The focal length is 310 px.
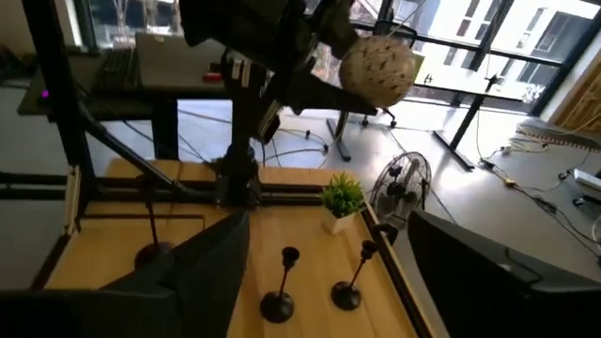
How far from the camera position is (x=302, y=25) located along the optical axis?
0.260 metres

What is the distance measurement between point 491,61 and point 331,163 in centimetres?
333.9

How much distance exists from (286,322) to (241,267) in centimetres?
58.6

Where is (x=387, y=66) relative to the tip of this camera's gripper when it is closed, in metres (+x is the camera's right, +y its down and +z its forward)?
(0.055, -0.102, 0.138)

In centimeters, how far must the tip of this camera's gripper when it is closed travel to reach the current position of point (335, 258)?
69.5

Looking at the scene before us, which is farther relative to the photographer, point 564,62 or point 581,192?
point 564,62

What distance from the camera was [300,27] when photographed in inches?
10.16

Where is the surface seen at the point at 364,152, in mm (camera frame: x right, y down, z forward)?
(577, -158, 3017)

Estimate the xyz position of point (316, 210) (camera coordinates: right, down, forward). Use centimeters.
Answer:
(3.1, 12.5, 90.0)

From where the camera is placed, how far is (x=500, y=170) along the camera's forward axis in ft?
10.776

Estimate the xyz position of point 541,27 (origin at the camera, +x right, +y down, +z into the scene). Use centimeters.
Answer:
(326.4, -195.9, 417.5)

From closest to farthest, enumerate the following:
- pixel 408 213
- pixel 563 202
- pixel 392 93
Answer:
pixel 392 93, pixel 408 213, pixel 563 202

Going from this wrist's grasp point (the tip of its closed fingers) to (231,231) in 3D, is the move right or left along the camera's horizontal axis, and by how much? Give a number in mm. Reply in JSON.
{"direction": "left", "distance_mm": 32}

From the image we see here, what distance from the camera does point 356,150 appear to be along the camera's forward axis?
3016mm

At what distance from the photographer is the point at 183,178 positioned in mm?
887

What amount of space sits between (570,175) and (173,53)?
427.8 cm

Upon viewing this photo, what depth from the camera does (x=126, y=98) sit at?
1067mm

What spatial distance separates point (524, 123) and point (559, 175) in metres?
1.514

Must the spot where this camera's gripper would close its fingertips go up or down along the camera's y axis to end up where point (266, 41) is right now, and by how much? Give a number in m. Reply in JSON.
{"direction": "up", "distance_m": 0.130}

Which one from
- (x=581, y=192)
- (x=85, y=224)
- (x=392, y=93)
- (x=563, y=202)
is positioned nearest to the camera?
(x=392, y=93)

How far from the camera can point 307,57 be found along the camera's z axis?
27.2cm

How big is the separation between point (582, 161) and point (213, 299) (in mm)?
5245

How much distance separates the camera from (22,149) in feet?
6.552

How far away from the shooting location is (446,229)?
8.7cm

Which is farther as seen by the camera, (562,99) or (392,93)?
(562,99)

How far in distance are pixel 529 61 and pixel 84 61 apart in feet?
17.805
